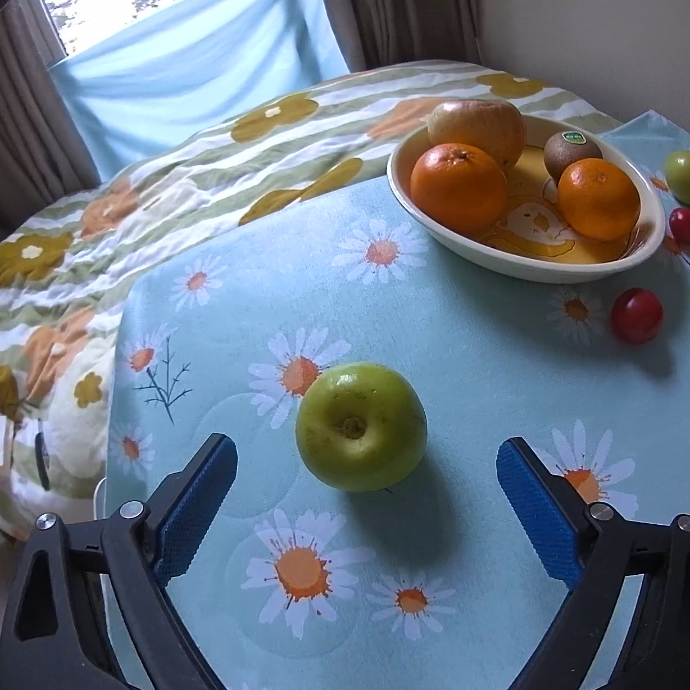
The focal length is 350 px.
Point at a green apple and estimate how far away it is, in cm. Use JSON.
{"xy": [359, 422], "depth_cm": 12.1}
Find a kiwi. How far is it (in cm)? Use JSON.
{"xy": [566, 148], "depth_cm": 19.5}
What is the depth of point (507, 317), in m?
0.18
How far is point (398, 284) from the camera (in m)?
0.21
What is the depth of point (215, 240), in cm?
27.1
